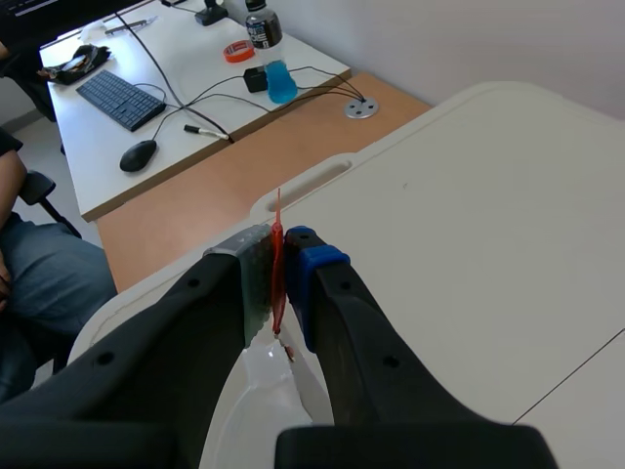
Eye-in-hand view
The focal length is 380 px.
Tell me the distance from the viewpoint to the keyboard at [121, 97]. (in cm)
107.9 cm.
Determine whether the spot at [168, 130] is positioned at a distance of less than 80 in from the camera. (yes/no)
Yes.
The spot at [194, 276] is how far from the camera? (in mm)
92 mm.
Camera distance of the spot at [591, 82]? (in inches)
19.4 in.
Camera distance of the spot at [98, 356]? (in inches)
2.5 in.
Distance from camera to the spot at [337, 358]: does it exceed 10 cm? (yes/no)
No.
